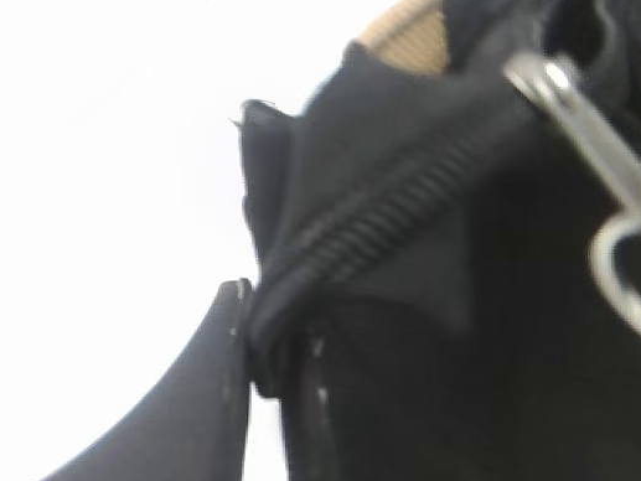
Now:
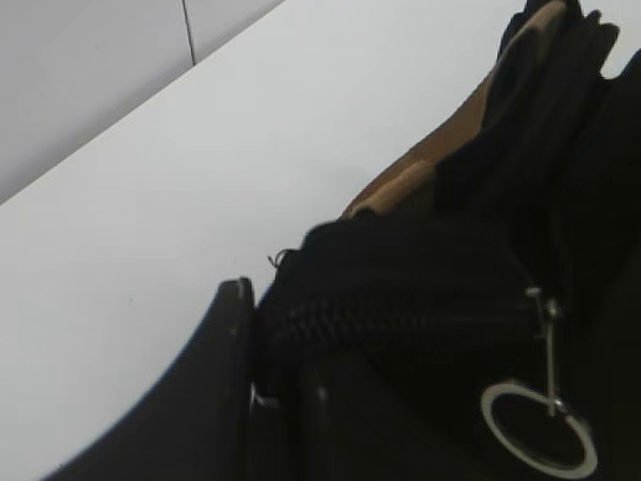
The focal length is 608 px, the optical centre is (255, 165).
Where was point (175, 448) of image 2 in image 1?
on the gripper
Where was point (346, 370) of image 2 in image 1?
on the gripper
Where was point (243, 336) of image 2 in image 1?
on the gripper
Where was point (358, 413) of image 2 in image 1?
on the gripper
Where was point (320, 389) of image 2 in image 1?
on the gripper
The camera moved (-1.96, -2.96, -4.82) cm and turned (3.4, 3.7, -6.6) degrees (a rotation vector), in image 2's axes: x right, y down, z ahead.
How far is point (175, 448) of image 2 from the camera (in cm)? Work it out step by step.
In image 1: it moves with the camera, so can't triangulate
Estimated depth ≈ 6.7 cm
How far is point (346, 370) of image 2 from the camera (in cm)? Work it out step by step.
In image 1: it moves with the camera, so can't triangulate
Estimated depth ≈ 8.5 cm
